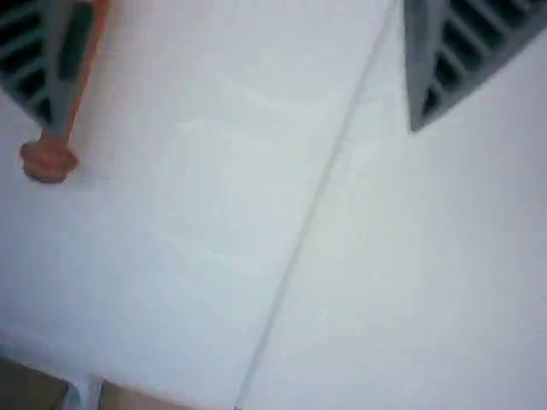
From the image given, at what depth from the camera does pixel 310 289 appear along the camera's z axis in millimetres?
284
